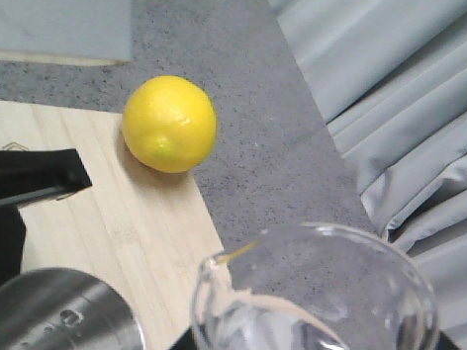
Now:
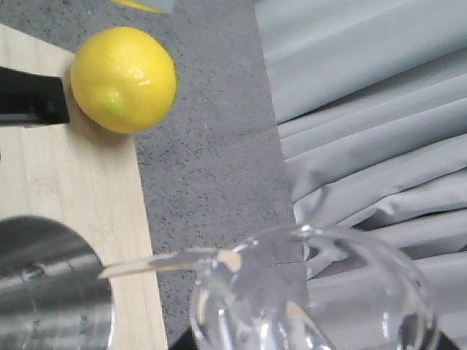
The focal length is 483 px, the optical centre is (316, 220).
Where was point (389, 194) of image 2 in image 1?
[453, 160]
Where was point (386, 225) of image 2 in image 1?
[458, 192]
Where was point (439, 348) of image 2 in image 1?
on the gripper
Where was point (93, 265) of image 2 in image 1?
moved
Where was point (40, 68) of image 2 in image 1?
[96, 135]
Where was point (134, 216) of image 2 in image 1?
[209, 243]
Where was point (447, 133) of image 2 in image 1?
out of view
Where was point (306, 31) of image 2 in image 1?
[331, 26]
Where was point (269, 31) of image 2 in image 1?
[296, 37]
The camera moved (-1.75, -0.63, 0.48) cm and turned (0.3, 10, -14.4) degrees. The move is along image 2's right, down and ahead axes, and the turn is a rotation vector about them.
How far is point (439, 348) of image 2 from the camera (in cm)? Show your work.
Match in image 1: it moves with the camera, so can't triangulate
Estimated depth ≈ 9.8 cm
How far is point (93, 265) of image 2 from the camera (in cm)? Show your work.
Match in image 1: it moved, so can't triangulate
Estimated depth ≈ 13.8 cm
